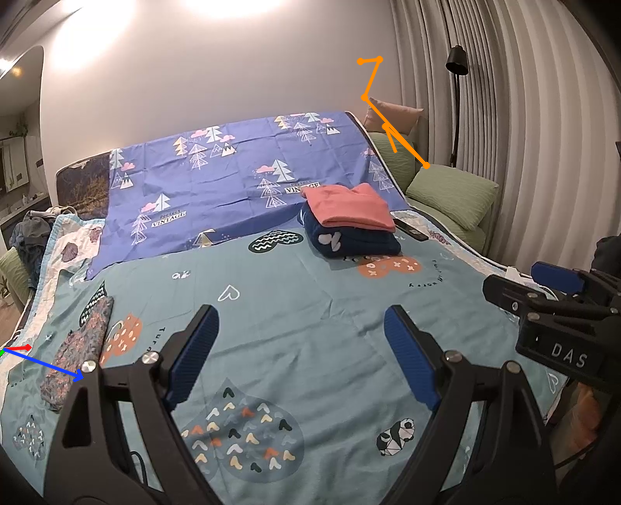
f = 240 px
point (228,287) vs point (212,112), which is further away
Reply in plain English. Farther: point (212,112)
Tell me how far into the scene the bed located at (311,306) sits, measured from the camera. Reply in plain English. Around 382mm.
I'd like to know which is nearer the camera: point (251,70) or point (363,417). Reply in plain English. It looks like point (363,417) is nearer.
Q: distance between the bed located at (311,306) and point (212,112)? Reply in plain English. About 1273mm apart.
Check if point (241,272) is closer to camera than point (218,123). yes
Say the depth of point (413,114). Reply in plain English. Looks like 1257mm.
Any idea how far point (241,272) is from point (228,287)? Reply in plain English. About 54mm.
